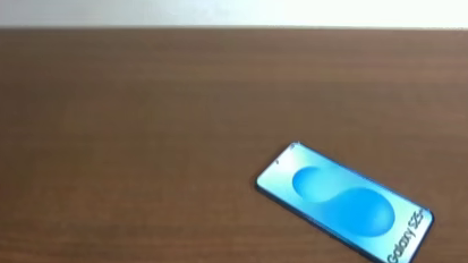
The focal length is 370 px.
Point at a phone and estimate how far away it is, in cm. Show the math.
Pixel: (342, 202)
Edge pixels: (270, 165), (420, 246)
Size in the image = sqrt((420 - 270)^2 + (246 - 165)^2) = 170 px
Real size ≈ 15.7 cm
Depth = focal length * real size / size in the image = 370 * 15.7 / 170 = 34.2 cm
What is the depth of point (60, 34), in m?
0.59
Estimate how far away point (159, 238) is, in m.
0.33
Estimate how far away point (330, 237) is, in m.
0.33
